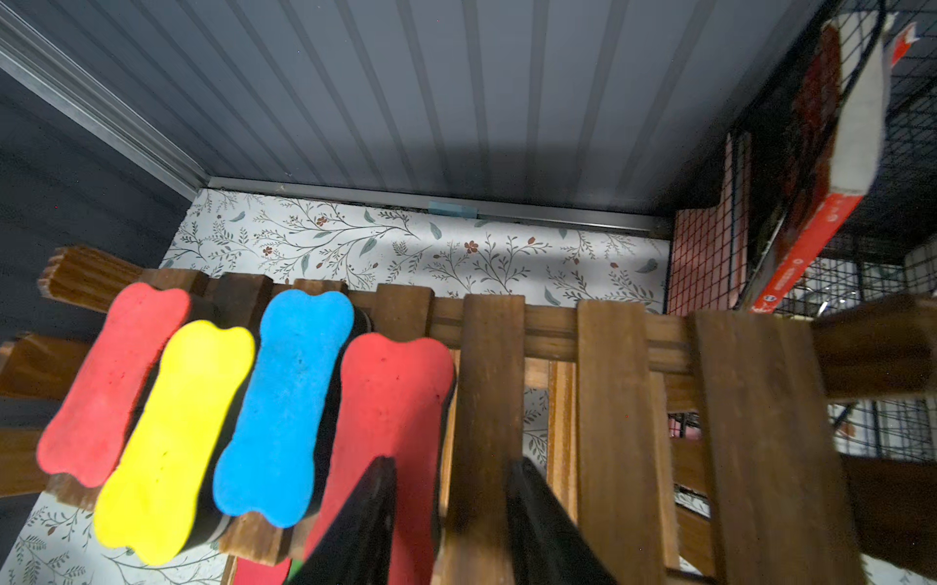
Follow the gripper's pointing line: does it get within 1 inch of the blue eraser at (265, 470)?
No

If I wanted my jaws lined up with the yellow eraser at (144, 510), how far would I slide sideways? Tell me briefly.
Estimate: 4.0 inches to the left.

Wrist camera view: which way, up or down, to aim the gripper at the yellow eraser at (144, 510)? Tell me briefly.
I'd say down.

